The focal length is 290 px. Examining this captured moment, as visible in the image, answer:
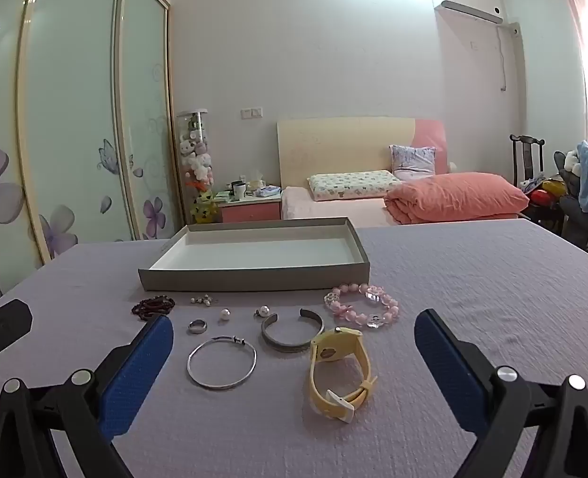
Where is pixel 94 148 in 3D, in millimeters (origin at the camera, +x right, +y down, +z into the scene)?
(-1005, -446, 1162)

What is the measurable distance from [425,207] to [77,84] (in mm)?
1730

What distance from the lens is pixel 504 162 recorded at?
2.386m

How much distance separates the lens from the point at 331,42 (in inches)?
78.92

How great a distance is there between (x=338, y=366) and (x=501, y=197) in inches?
54.63

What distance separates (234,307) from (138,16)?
2.126 meters

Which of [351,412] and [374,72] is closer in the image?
[351,412]

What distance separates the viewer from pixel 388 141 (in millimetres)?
2235

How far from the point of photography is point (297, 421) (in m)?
0.191

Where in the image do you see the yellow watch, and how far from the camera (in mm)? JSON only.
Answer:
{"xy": [340, 372], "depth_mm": 237}

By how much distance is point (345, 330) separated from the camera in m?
0.238

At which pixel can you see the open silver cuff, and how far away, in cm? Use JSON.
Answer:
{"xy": [291, 330], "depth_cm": 29.9}

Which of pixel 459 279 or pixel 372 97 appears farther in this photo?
pixel 372 97

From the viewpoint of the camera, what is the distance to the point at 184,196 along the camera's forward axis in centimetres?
237.3

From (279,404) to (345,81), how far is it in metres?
2.430

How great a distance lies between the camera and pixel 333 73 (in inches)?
82.68

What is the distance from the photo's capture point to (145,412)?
0.191 m

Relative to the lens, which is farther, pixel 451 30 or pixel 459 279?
pixel 451 30

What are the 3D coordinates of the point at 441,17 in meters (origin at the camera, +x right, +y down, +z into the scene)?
(1.402, -2.089, 1.892)

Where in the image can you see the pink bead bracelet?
(362, 306)
